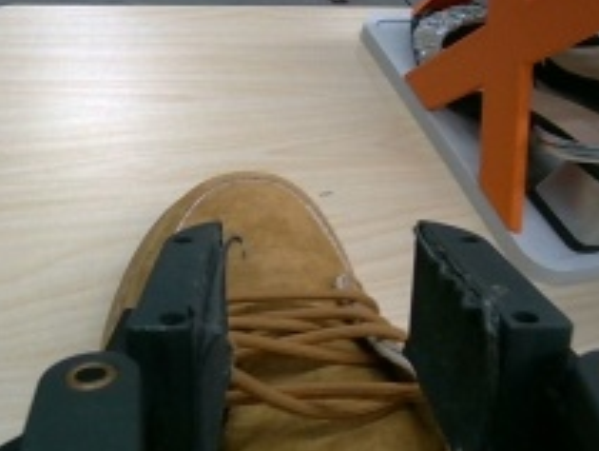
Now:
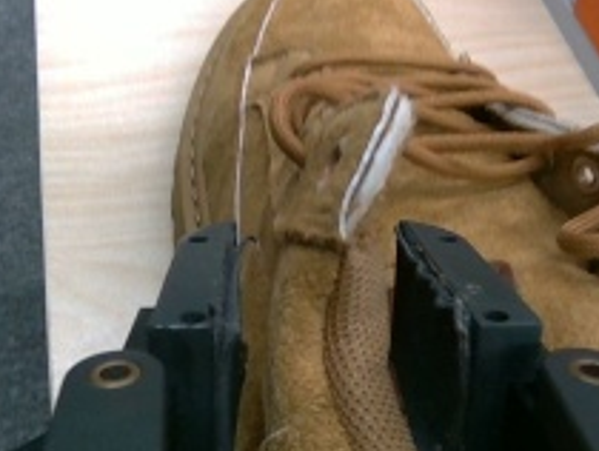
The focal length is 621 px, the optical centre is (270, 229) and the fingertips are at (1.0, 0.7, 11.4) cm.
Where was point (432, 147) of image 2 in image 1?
[297, 394]
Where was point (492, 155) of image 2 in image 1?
[355, 395]
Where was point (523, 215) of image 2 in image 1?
out of view
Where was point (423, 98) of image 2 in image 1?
[299, 335]
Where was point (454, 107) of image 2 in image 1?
[329, 339]
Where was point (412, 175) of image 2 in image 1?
[286, 418]
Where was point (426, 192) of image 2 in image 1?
[303, 432]
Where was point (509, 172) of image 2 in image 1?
[377, 409]
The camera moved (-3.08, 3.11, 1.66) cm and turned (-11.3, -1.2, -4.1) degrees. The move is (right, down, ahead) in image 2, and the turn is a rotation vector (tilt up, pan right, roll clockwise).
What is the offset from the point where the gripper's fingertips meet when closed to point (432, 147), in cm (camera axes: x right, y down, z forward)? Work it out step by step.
Same point in image 1: (297, 394)
Lens distortion: small
Corrected for the turn = (297, 394) rotated by (11.3, 1.2, 4.1) degrees = (302, 270)
Parallax in x = 302 - 432 = -130 px
Pixels from centre = 302 - 270 = 32 px
Depth = (focal length * move right - pixels from centre * move ahead) / parallax = (621 * (-3.08) - 32 * 1.66) / (-130) = (-1912.68 - 53.12) / (-130) = -1965.8 / (-130) = 15.1 cm
Right of the camera = (x - centre x) * depth / focal length = (432 - 270) * 15.1 / 621 = 3.9 cm
Down from the camera = (y - centre y) * depth / focal length = (147 - 229) * 15.1 / 621 = -2.0 cm
Offset = (right, down, depth) - fingertips = (3.9, -2.0, 15.1) - (1.0, 0.7, 11.4) = (2.9, -2.7, 3.7) cm
Between the fingers? no
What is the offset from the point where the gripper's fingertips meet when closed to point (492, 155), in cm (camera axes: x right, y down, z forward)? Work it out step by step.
Same point in image 1: (355, 395)
Lens distortion: small
Corrected for the turn = (355, 395) rotated by (11.3, 1.2, 4.1) degrees = (358, 275)
Parallax in x = 358 - 492 = -134 px
Pixels from centre = 358 - 270 = 88 px
Depth = (focal length * move right - pixels from centre * move ahead) / parallax = (621 * (-3.08) - 88 * 1.66) / (-134) = (-1912.68 - 146.08) / (-134) = -2058.76 / (-134) = 15.4 cm
Right of the camera = (x - centre x) * depth / focal length = (492 - 270) * 15.4 / 621 = 5.5 cm
Down from the camera = (y - centre y) * depth / focal length = (155 - 229) * 15.4 / 621 = -1.8 cm
Offset = (right, down, depth) - fingertips = (5.5, -1.8, 15.4) - (1.0, 0.7, 11.4) = (4.5, -2.5, 4.0) cm
Between the fingers? no
